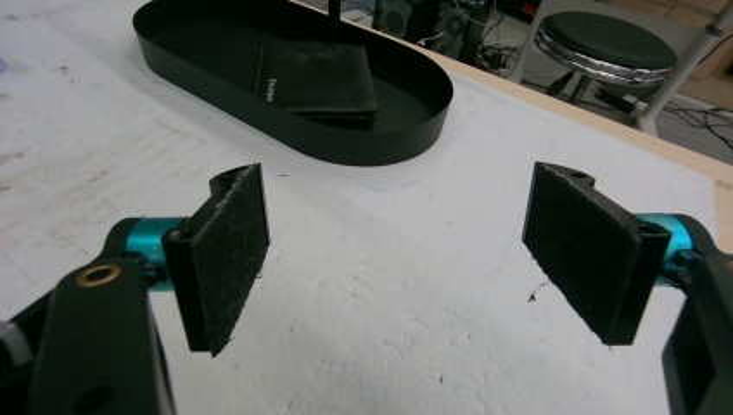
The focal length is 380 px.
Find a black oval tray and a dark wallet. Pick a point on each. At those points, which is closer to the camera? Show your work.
Black oval tray: pixel (203, 38), depth ≈ 36.9 cm
Dark wallet: pixel (313, 76), depth ≈ 31.1 cm
Compare the depths: 31.1 < 36.9
Closer to the camera: dark wallet
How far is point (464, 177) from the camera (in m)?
0.27
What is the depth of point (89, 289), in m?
0.06
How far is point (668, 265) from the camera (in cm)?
8.0
